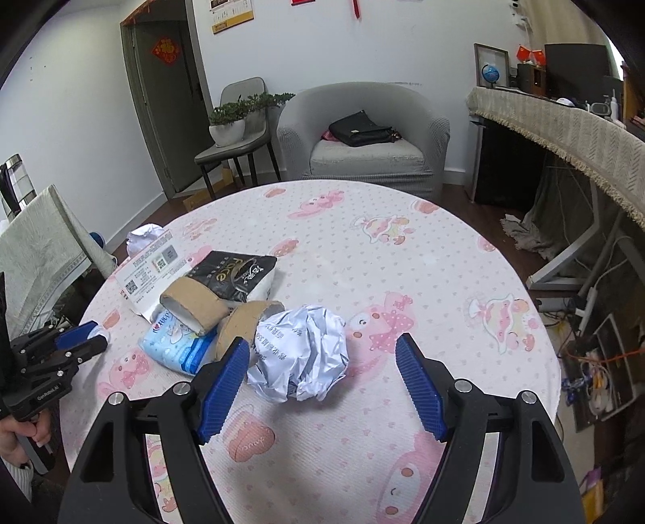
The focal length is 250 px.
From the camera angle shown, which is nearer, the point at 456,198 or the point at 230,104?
the point at 230,104

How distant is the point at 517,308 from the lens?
146mm

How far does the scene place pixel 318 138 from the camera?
115.2cm

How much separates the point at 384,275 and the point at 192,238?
0.24 meters

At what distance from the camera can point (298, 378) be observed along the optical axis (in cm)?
11.3

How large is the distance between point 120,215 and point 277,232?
2.17 meters

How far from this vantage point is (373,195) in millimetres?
304

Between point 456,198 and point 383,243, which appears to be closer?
point 383,243

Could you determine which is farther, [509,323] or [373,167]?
[373,167]

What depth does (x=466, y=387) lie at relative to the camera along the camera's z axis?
0.221 ft

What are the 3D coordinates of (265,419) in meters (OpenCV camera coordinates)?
(-0.033, 0.086, 0.124)

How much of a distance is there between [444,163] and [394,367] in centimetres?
102.5

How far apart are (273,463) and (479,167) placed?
1494mm

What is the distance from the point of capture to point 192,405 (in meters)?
0.07

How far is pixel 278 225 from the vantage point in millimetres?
279

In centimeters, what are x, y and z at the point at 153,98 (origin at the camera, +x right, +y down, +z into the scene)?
(-158.4, -163.5, 148.9)

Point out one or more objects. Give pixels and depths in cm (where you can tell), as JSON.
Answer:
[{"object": "cloth-covered counter", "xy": [564, 129]}, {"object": "crumpled grey-white paper ball", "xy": [300, 356], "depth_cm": 11.8}, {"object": "grey armchair", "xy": [366, 159], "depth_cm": 91.2}, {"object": "potted plant", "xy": [227, 125], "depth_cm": 114.4}, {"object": "blue tissue pack", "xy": [177, 346], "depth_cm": 14.6}, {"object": "black packet", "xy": [238, 276], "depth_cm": 18.6}]

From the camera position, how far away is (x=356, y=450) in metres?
0.10
